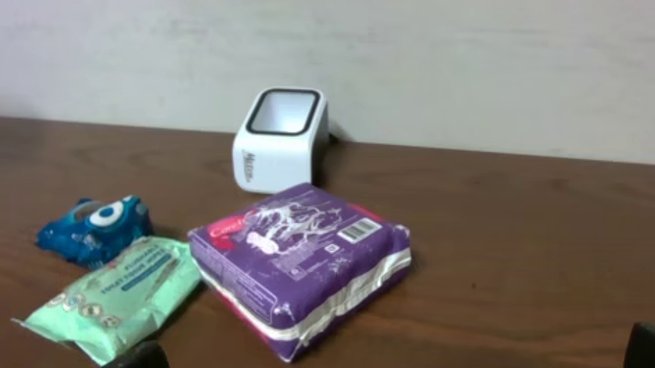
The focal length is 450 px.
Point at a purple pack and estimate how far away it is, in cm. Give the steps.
Position in the image: (301, 257)
Edge pixels: (229, 304), (358, 208)
Span in the image = √((358 - 229)² + (304 - 208)²) = 161 px
Real span ≈ 11.8 cm
Distance from the camera = focal length × real span / span in the image = 450 × 11.8 / 161 = 33.0 cm
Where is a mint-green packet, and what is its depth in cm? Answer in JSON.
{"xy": [116, 305], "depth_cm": 30.8}
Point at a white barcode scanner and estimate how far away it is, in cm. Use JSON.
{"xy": [280, 142], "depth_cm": 46.9}
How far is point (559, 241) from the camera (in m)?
0.43
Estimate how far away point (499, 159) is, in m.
0.58
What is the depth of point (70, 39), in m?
0.62
